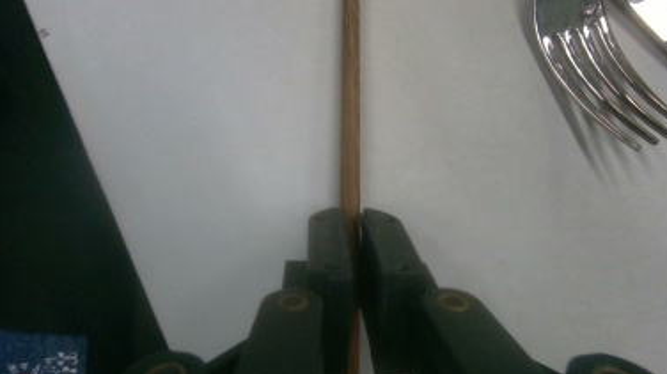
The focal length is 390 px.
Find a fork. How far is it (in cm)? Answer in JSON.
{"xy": [579, 48], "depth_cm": 11.8}
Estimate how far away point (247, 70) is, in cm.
12.1
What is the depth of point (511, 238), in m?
0.114
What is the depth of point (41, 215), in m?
0.120
